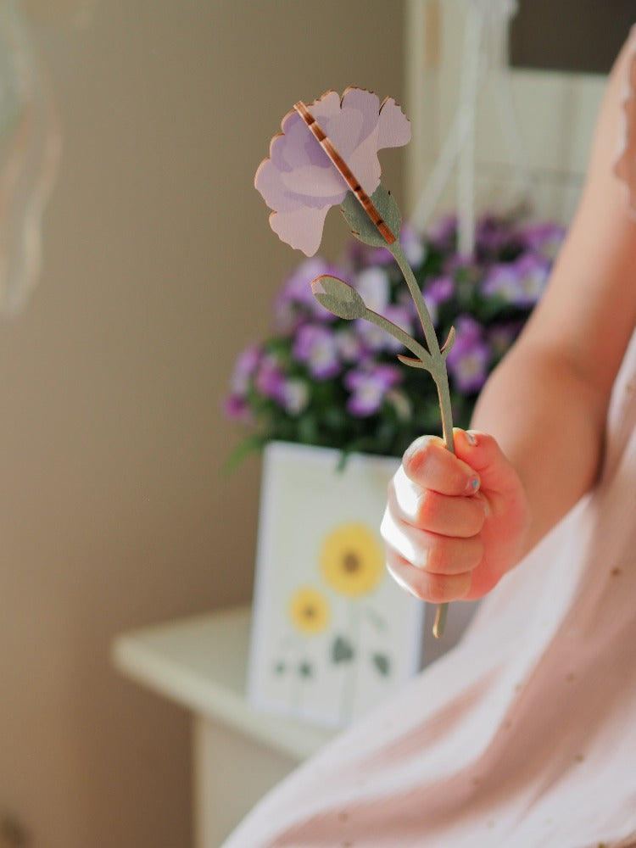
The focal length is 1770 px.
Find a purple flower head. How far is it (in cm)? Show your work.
Position in the image: (314, 170)
Endpoints: (270, 224), (387, 98)
Size in pixels = √((387 - 270)² + (224 - 98)²) = 172 px
True size ≈ 6.7 cm
Distance = focal length · true size / size in pixels = 1770 · 6.7 / 172 = 68.9 cm
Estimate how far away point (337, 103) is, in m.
0.685
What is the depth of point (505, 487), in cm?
81.2
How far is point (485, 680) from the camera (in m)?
0.930
